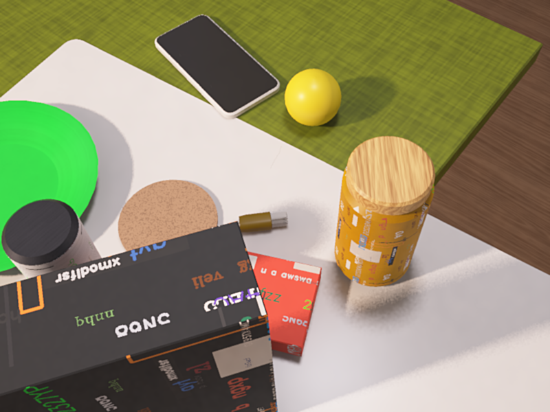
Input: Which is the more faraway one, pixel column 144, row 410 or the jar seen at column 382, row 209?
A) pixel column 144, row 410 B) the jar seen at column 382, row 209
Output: B
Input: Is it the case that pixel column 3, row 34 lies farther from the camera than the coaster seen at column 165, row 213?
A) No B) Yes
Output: B
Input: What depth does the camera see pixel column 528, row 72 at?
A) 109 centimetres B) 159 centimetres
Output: B
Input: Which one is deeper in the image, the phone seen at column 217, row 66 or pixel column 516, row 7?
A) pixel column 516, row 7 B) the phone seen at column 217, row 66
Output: A
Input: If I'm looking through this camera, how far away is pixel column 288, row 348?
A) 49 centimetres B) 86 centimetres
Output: A
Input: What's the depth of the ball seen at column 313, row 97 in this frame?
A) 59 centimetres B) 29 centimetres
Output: A
